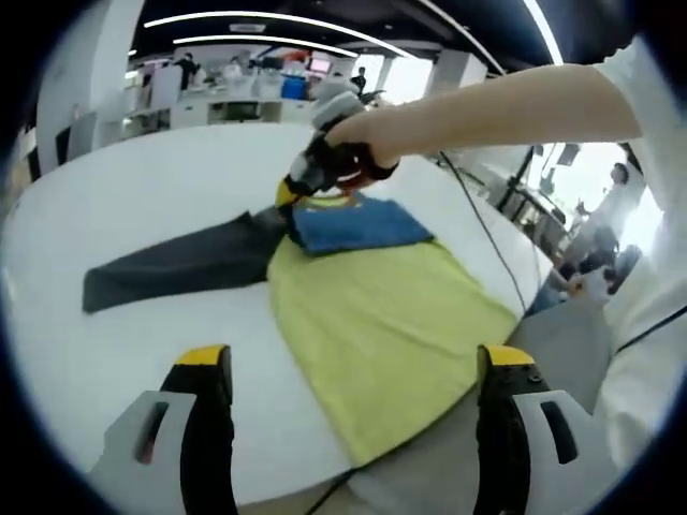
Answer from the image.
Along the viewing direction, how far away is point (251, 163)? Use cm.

53.1

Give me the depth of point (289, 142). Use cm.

72.9

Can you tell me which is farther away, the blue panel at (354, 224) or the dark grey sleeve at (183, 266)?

blue panel

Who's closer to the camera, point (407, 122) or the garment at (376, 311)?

point (407, 122)

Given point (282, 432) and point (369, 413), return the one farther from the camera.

point (369, 413)

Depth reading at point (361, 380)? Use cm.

21.2

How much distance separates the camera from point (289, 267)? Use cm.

30.0

